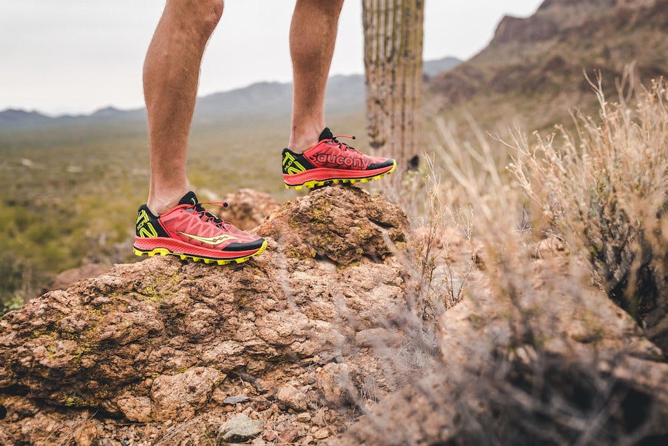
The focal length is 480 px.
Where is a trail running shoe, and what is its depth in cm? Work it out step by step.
Location: (194, 235)
Endpoints: (137, 225), (266, 247)
Apparent size = √((266 - 137)² + (247 - 225)²) = 131 px
Actual size ≈ 28.5 cm
Distance from the camera = focal length × actual size / apparent size = 480 × 28.5 / 131 = 104.4 cm
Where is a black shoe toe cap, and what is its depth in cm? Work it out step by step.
Location: (245, 246)
Endpoints: (222, 249), (264, 242)
Apparent size = √((264 - 222)² + (249 - 242)²) = 43 px
Actual size ≈ 9.0 cm
Distance from the camera = focal length × actual size / apparent size = 480 × 9.0 / 43 = 100.5 cm
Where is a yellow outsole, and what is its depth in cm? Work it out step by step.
Location: (197, 259)
Endpoints: (134, 253), (258, 255)
Apparent size = √((258 - 134)² + (255 - 253)²) = 124 px
Actual size ≈ 28.0 cm
Distance from the camera = focal length × actual size / apparent size = 480 × 28.0 / 124 = 108.4 cm
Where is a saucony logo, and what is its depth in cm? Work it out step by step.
Location: (342, 160)
Endpoints: (310, 156), (370, 164)
Apparent size = √((370 - 310)² + (164 - 156)²) = 61 px
Actual size ≈ 15.3 cm
Distance from the camera = focal length × actual size / apparent size = 480 × 15.3 / 61 = 120.4 cm
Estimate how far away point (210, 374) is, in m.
0.990
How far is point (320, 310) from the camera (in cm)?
109.5
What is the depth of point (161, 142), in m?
0.996
